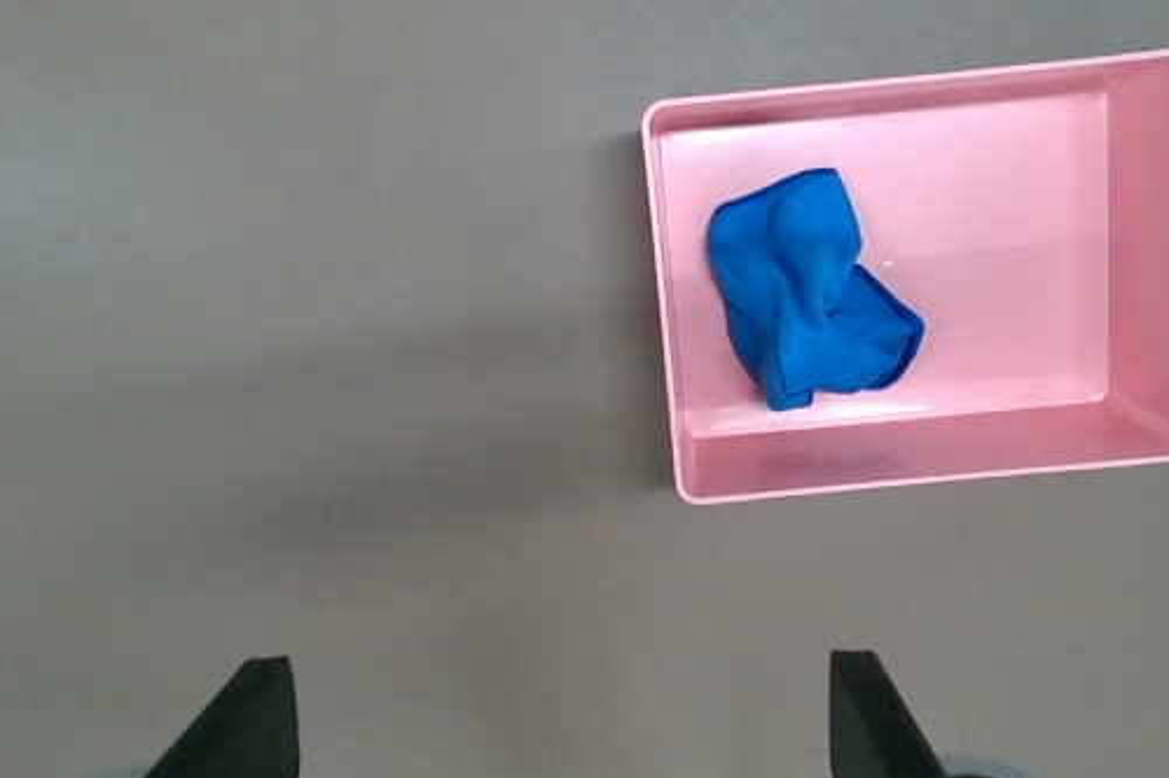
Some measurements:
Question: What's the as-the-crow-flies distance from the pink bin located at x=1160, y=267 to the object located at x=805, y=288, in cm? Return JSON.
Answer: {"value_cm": 22.3}

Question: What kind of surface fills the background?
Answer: It is a plain, flat grey surface with soft shadows on it.

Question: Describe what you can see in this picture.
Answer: A crumpled blue cloth lies in a pink rectangular bin on a plain grey surface, with two dark gripper fingers showing at the bottom edge.

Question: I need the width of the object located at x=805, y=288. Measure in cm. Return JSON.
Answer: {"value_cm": 10.0}

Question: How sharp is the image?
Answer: Slightly soft and grainy

